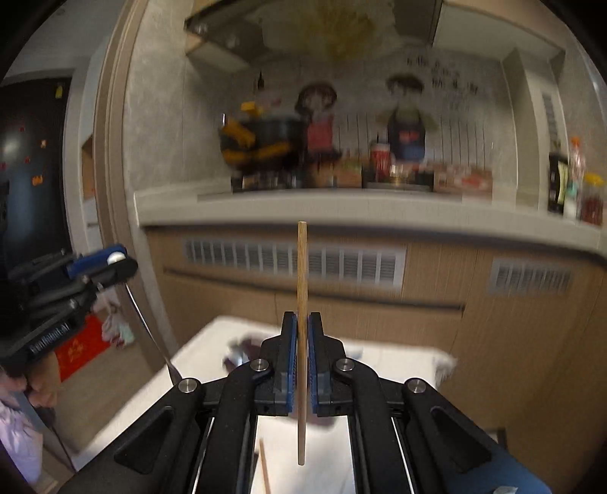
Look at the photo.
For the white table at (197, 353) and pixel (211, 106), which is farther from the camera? pixel (211, 106)
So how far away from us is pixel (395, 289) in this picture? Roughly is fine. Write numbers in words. forty-five centimetres
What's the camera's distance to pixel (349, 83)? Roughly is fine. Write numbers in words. seventy-nine centimetres
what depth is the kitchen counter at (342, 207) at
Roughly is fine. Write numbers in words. forty-one centimetres
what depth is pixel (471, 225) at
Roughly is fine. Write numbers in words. thirty-three centimetres
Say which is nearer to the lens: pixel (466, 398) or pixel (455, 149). pixel (466, 398)
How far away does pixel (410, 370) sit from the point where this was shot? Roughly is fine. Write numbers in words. forty centimetres
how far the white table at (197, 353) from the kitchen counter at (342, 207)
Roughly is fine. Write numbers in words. forty-five centimetres
